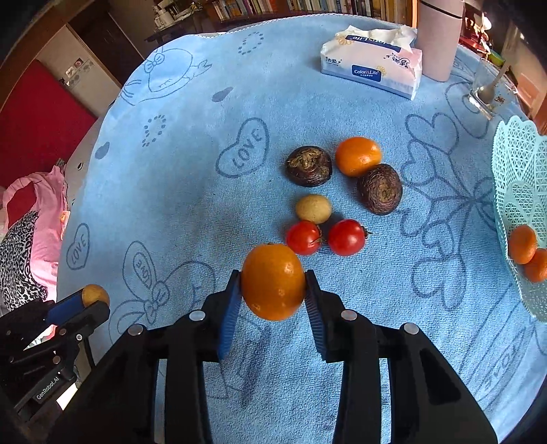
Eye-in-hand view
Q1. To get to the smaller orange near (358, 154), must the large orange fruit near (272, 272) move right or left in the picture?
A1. right

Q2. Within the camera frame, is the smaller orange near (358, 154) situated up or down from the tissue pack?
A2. down

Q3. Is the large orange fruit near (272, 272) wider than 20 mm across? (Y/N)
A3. Y

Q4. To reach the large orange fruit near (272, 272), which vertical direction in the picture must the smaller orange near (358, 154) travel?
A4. down

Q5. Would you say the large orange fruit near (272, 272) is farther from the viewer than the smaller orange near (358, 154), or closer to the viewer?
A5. closer

